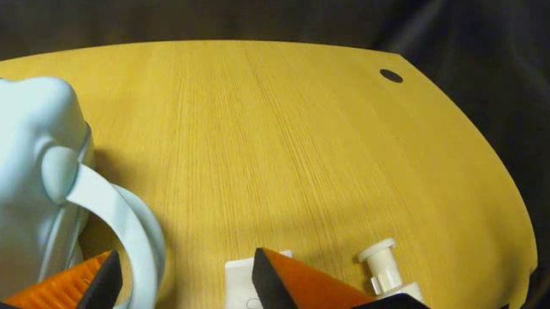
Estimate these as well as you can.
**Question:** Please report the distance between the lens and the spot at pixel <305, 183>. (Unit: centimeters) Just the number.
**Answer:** 30.9

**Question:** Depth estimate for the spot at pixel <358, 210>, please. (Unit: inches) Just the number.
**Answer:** 11.6

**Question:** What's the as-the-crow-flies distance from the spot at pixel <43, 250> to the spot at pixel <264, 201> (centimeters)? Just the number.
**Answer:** 21.1

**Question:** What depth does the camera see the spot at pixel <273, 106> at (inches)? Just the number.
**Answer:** 15.7

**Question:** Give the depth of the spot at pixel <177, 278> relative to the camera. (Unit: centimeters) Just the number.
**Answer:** 20.5

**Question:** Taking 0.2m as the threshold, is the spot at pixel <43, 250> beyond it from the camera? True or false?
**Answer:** false

